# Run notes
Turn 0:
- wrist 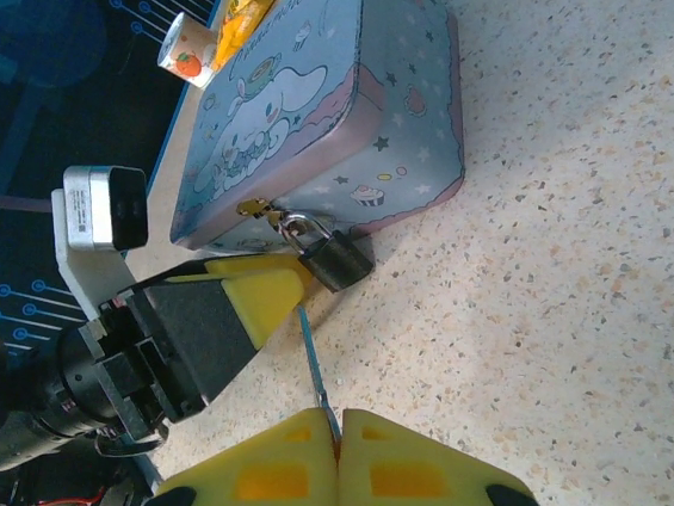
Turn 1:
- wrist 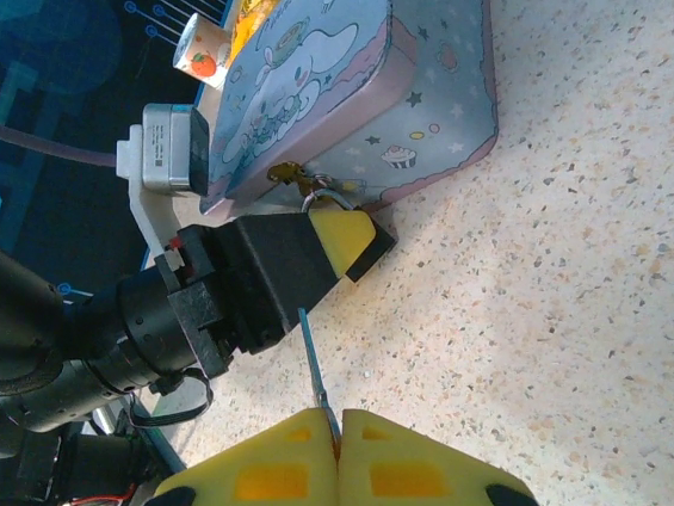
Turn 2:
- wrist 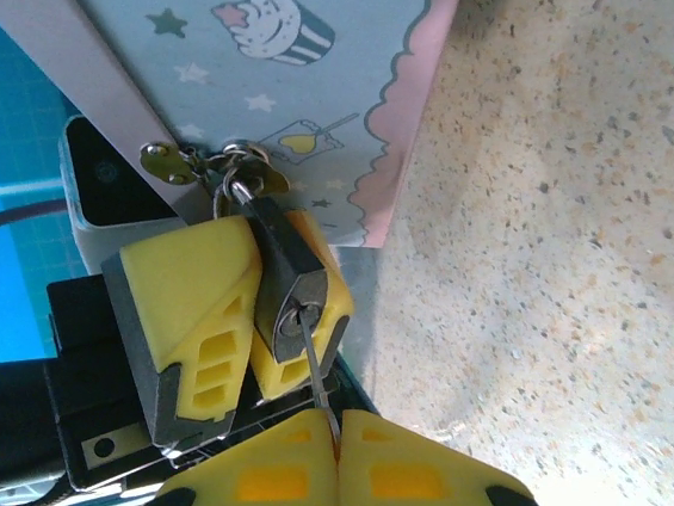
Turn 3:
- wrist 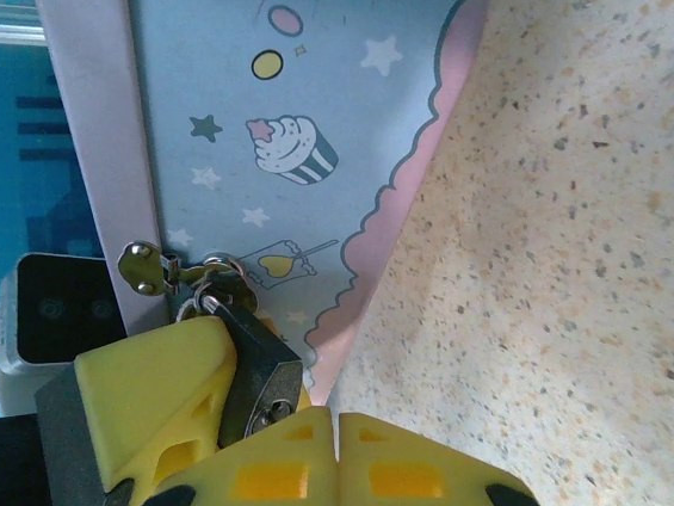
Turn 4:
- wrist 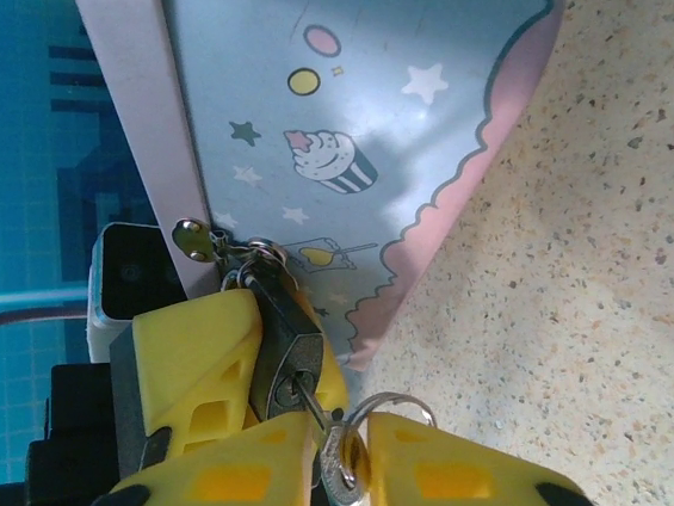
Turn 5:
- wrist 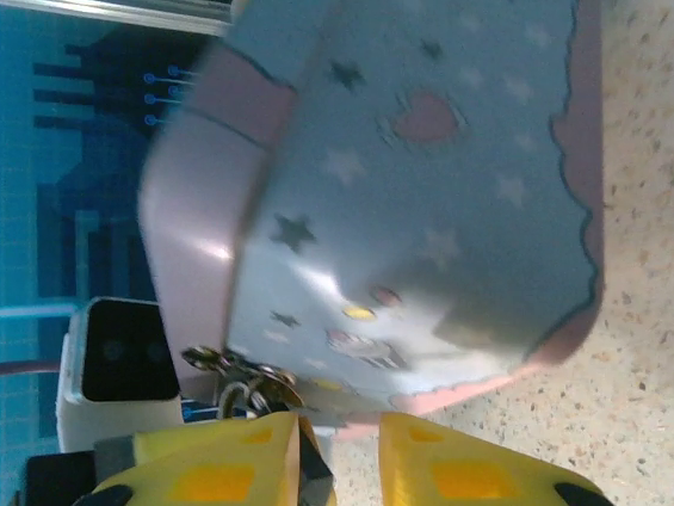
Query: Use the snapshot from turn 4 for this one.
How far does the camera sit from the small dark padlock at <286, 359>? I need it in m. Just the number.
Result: 0.109
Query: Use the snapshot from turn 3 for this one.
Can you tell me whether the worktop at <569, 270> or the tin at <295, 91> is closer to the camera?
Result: tin
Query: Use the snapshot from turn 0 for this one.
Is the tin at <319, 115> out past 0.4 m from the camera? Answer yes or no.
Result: No.
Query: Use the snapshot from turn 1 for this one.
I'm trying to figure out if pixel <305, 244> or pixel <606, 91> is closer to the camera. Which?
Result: pixel <606, 91>
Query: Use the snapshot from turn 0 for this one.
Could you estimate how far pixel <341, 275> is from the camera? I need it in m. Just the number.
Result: 0.245
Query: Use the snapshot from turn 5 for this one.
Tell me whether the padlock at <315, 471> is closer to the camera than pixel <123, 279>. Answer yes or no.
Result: Yes.
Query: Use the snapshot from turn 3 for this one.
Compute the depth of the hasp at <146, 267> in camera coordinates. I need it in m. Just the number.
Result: 0.117
